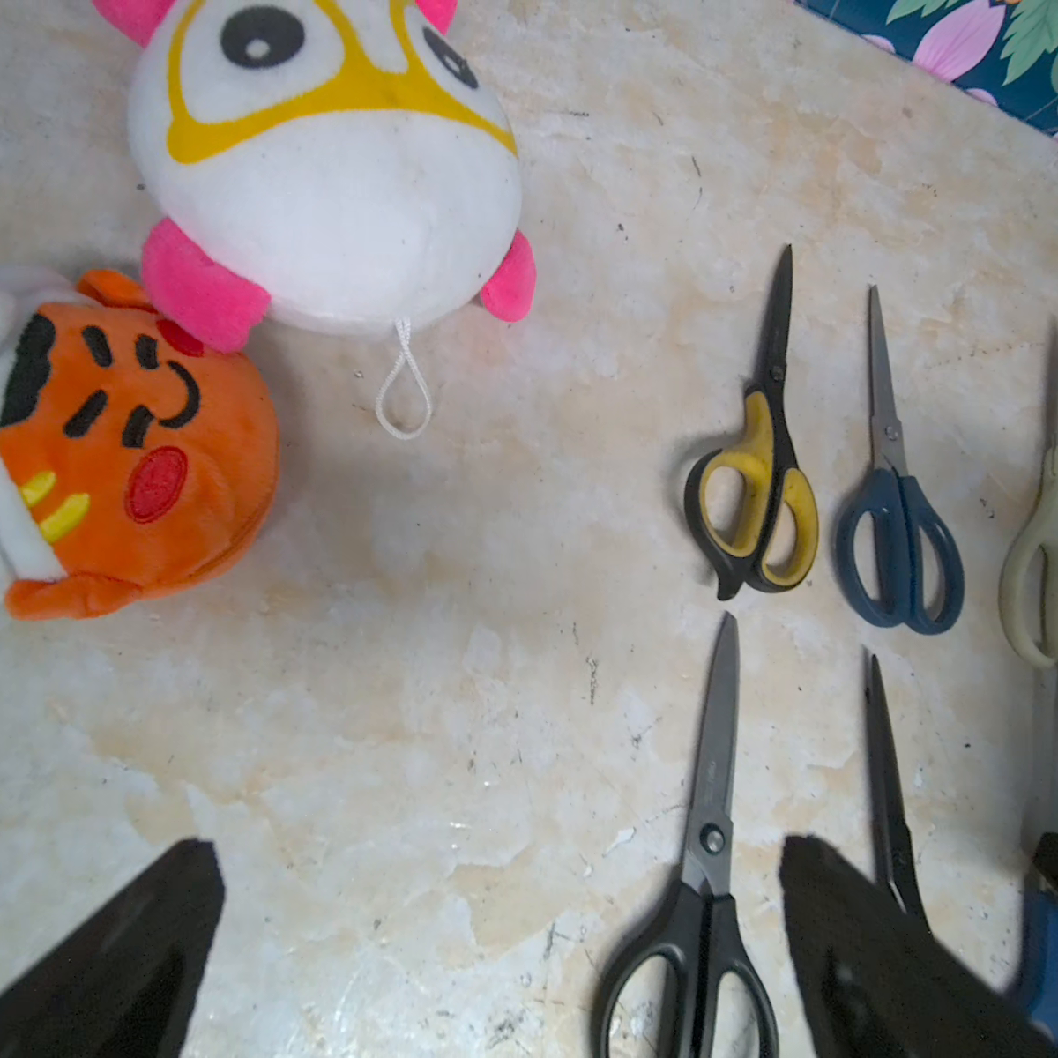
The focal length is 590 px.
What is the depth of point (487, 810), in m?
0.209
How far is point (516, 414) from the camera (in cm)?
24.5
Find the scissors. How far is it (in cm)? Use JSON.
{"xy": [693, 938], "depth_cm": 21.1}
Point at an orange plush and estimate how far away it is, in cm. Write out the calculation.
Location: (88, 497)
Endpoints: (18, 271), (87, 616)
Apparent size = √((87 - 18)² + (616 - 271)²) = 352 px
Physical size ≈ 9.0 cm
Depth = focal length · physical size / apparent size = 590 · 9.0 / 352 = 15.1 cm
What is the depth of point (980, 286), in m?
0.337
